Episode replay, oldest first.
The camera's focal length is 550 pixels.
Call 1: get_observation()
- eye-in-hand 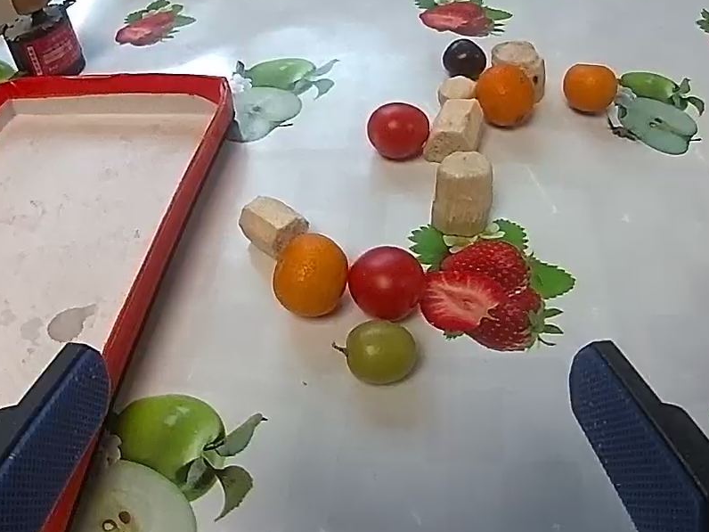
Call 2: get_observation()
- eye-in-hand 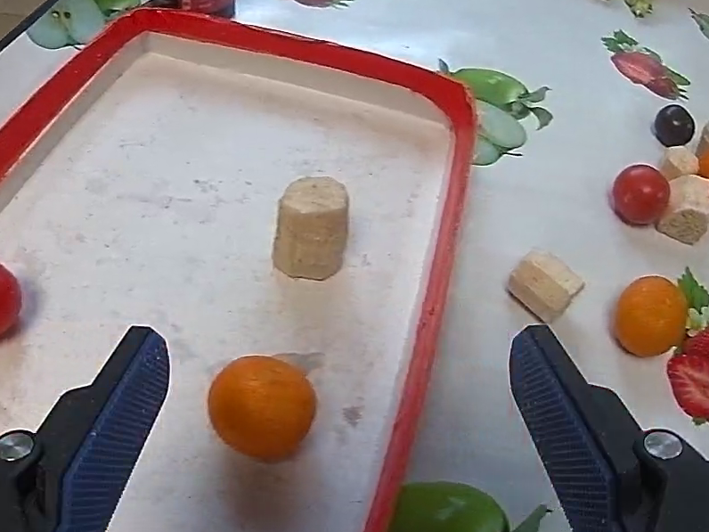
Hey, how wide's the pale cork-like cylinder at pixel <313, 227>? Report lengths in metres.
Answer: It measures about 0.028 m.
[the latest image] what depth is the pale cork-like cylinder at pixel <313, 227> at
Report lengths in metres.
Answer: Its depth is about 0.205 m.
